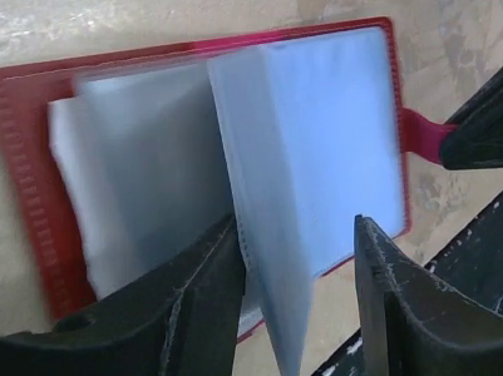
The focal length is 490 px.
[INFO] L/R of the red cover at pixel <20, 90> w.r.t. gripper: left
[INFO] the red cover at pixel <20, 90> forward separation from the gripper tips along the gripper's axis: 1.4 centimeters
